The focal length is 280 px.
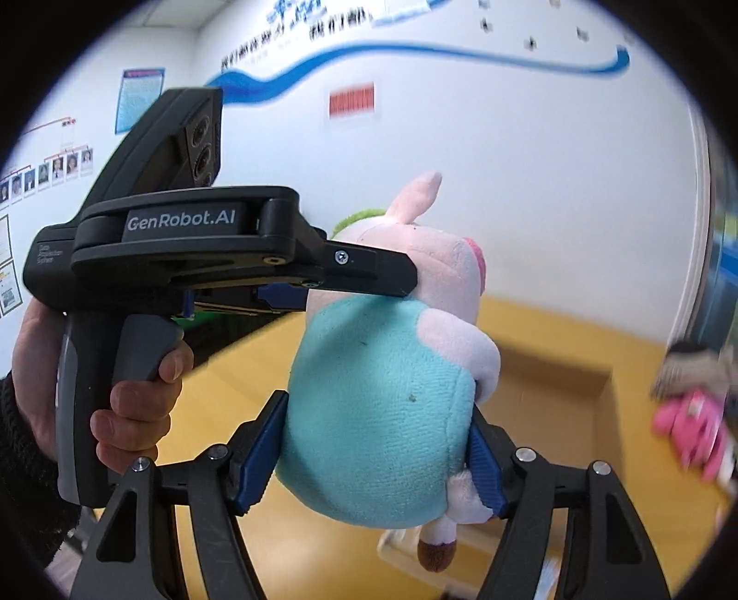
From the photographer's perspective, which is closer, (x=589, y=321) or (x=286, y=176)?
(x=589, y=321)

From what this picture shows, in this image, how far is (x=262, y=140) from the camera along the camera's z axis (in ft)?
4.10

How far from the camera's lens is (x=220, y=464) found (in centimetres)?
6.7

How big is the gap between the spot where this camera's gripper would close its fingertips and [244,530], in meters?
0.31

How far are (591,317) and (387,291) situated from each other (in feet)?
3.47

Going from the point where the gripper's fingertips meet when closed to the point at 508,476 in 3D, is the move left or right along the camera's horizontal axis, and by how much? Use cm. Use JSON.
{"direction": "right", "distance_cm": 4.0}

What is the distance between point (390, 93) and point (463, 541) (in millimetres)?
1303

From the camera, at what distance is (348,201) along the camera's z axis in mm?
1149

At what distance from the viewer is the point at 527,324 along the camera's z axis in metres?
0.78

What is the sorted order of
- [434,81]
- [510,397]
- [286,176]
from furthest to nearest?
[286,176] > [434,81] > [510,397]

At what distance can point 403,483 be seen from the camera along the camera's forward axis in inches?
3.28

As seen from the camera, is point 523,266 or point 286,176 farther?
point 286,176

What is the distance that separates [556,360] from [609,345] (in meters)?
0.42

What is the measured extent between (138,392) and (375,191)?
3.701ft

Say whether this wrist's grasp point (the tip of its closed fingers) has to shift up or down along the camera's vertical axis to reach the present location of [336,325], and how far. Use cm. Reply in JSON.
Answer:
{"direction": "up", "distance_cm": 3.4}

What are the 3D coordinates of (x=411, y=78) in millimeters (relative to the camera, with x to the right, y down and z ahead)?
(157, -921, 782)

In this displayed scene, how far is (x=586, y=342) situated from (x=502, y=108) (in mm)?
814

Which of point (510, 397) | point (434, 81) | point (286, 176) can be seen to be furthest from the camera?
point (286, 176)

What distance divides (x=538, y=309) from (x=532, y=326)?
6.55 inches

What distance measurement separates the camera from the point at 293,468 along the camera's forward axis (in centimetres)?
9.4

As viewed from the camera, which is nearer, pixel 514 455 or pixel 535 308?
pixel 514 455

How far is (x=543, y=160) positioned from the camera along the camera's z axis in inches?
27.53

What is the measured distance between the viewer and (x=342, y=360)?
4.06 inches

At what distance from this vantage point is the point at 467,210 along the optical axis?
915mm

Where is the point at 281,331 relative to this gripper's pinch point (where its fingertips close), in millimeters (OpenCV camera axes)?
(-238, -4, 597)

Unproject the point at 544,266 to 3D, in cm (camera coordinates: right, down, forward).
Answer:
(60.6, -18.6, 84.5)

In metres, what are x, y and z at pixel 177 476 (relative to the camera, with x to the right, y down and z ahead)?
(-0.058, 0.047, 0.060)
